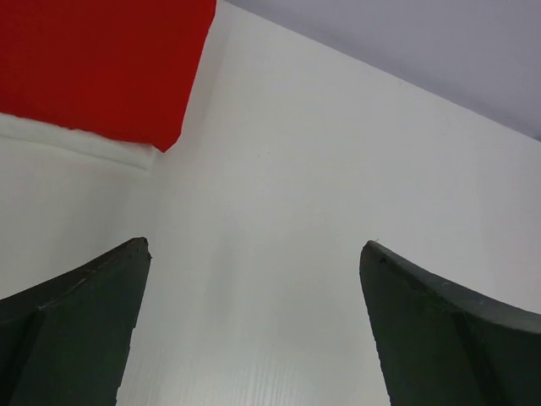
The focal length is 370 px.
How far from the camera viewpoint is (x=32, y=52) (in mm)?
305

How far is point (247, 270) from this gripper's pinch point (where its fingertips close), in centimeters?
22.6

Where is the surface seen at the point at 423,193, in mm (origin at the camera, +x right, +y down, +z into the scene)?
(204, -13, 500)

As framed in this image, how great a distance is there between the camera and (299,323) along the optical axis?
0.372 metres

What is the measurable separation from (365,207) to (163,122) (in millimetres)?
262

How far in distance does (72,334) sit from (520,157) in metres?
0.704

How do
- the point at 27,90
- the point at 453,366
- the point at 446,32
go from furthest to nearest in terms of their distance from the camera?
1. the point at 446,32
2. the point at 27,90
3. the point at 453,366

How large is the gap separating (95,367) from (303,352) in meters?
0.295

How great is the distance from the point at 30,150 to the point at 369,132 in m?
0.401

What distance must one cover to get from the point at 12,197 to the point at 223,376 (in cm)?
24.7

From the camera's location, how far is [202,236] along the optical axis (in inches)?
14.29

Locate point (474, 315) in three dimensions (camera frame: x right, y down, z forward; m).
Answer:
(0.042, 0.023, 0.078)

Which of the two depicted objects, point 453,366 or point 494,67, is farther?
point 494,67

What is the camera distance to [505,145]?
608 millimetres

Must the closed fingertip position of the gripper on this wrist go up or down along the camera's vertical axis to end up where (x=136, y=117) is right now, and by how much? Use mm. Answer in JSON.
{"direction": "up", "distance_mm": 95}

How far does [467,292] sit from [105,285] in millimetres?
100

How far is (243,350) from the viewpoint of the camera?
0.341 metres

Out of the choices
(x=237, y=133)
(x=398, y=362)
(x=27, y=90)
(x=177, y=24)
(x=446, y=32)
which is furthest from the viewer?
(x=446, y=32)

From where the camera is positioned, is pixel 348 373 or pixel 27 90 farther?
pixel 348 373

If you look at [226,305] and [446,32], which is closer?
[226,305]

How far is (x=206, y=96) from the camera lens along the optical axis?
422mm

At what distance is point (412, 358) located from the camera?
103 mm

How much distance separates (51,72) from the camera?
0.305 m

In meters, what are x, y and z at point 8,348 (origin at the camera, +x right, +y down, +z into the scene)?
(-0.048, 0.027, 0.063)

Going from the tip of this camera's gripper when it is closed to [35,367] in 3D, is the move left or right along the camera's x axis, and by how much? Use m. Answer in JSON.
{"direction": "left", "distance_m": 0.040}

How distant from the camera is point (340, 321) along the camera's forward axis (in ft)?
1.280

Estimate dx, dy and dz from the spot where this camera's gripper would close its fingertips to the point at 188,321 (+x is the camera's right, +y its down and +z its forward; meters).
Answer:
(-0.068, 0.090, 0.182)
